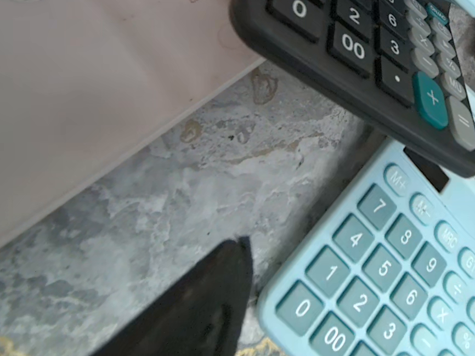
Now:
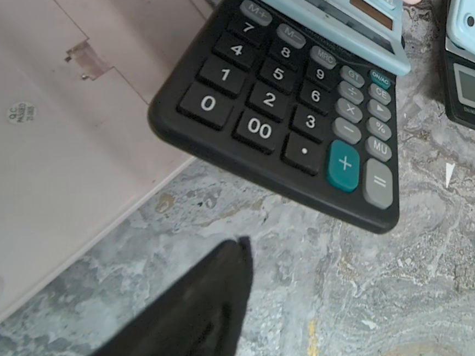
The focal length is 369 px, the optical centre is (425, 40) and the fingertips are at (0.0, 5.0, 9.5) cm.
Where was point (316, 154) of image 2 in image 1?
[406, 83]
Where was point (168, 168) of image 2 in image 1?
[210, 86]
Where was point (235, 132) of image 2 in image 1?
[330, 47]
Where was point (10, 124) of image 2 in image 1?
[12, 0]
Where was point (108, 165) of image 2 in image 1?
[135, 73]
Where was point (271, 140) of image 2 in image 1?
[366, 61]
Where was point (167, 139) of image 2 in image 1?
[253, 45]
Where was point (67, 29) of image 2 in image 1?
out of view
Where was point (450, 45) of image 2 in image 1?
out of view
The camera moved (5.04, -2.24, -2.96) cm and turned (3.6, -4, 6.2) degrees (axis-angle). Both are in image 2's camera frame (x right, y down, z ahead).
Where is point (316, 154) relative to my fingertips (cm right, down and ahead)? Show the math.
Match in image 1: (406, 83)
Lens distortion: small
Corrected for the turn = (406, 83) rotated by (-3.6, 4, -6.2) degrees = (438, 107)
Disparity in x = 438 − 316 = 122 px
Pixels from centre = 438 − 425 = 13 px
Depth = (focal length × move right − pixels from centre × move ahead) / disparity = (369 × 5.04 − 13 × (-2.96)) / 122 = (1859.76 − (-38.48)) / 122 = 1898.24 / 122 = 15.6 cm
Right of the camera ≈ -4.6 cm
Down from the camera ≈ 4.5 cm
Offset = (right, down, depth) − fingertips = (-4.6, 4.5, 15.6) − (0.0, 5.0, 9.5) = (-4.6, -0.5, 6.1) cm
Between the fingers? no
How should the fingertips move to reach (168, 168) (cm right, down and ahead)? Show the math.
Match in image 1: (210, 86)
Lens distortion: small
Corrected for the turn = (210, 86) rotated by (-3.6, 4, -6.2) degrees = (248, 129)
Disparity in x = 248 − 168 = 80 px
Pixels from centre = 248 − 425 = -177 px
Depth = (focal length × move right − pixels from centre × move ahead) / disparity = (369 × 5.04 − (-177) × (-2.96)) / 80 = (1859.76 − 523.92) / 80 = 1335.84 / 80 = 16.7 cm
Right of the camera ≈ -11.6 cm
Down from the camera ≈ 5.4 cm
Offset = (right, down, depth) − fingertips = (-11.6, 5.4, 16.7) − (0.0, 5.0, 9.5) = (-11.6, 0.4, 7.2) cm
Between the fingers? no
